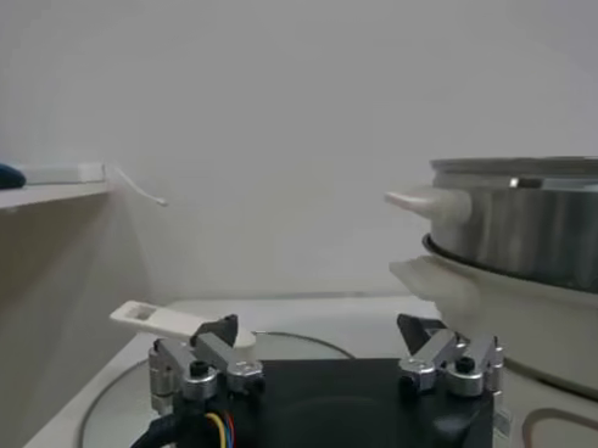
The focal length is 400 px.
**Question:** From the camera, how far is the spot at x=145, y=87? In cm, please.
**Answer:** The camera is 69.3 centimetres from the spot at x=145, y=87.

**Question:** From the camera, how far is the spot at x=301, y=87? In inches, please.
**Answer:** Roughly 26.3 inches from the viewpoint.

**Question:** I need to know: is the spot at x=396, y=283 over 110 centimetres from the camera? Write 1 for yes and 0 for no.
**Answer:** 0

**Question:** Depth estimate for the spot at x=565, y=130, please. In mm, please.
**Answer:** 647 millimetres or so.

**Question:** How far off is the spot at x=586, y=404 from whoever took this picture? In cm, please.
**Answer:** 23.1 centimetres or so.

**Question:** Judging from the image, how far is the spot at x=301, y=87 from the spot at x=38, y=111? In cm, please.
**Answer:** Estimated: 47.8 centimetres.

